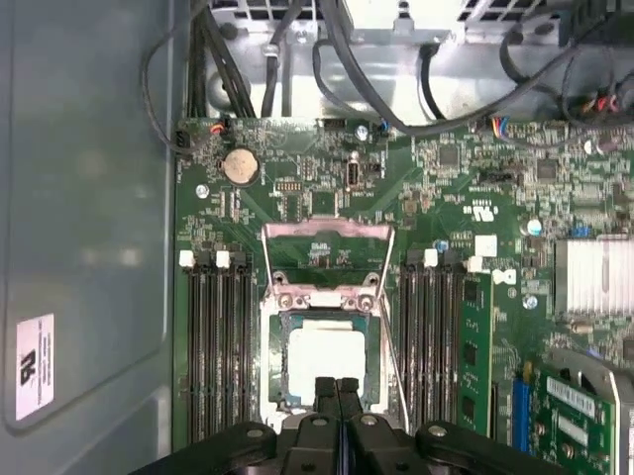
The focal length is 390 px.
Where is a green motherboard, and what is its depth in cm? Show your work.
Location: (478, 220)
Edges: (174, 282), (580, 288)
Apparent size = √((580 - 174)² + (288 - 282)²) = 406 px
Real size ≈ 23.3 cm
Distance from the camera = focal length · real size / apparent size = 390 · 23.3 / 406 = 22.4 cm
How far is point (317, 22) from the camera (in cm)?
24.0
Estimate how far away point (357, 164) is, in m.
0.222
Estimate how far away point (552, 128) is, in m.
0.231
